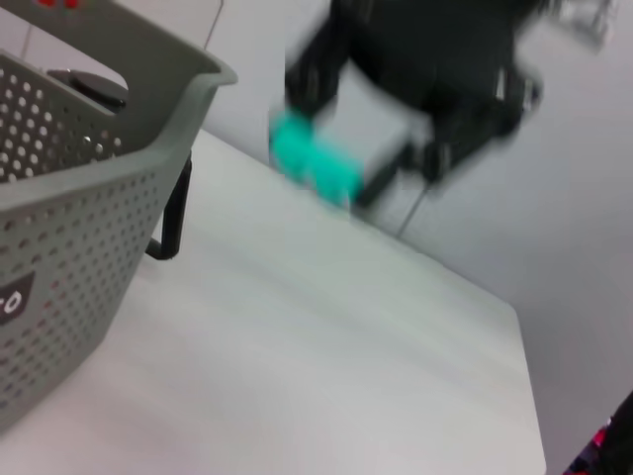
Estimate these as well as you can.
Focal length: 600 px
The estimated depth of point (x=607, y=146) from the camera is 78.6 cm.
From where the picture was taken, point (x=556, y=99) is about 78.9 cm away.
The camera is separated from point (x=119, y=15) by 35.8 cm.
From point (x=527, y=386) to point (x=607, y=146) it is 34.5 cm.
Compared with point (x=55, y=340), point (x=226, y=66) is farther from the lens by 4.8 cm.
The distance between the lens and point (x=85, y=206) is 24.4 cm.
